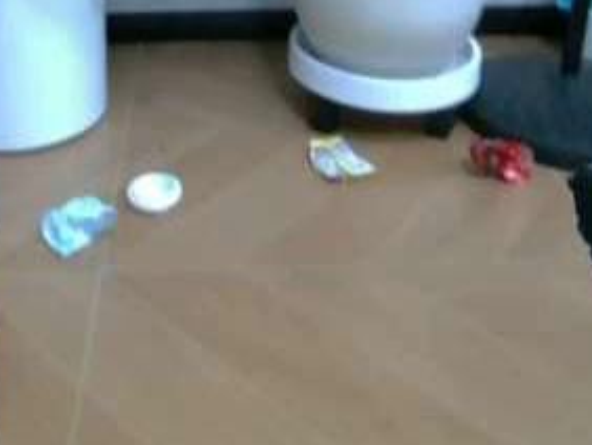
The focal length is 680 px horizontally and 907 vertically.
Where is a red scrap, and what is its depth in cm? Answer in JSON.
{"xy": [500, 158], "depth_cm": 120.2}
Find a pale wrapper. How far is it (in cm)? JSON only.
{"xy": [341, 158], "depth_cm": 126.6}
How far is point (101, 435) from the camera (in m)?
0.79
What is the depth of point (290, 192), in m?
1.20
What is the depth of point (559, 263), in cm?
102.8
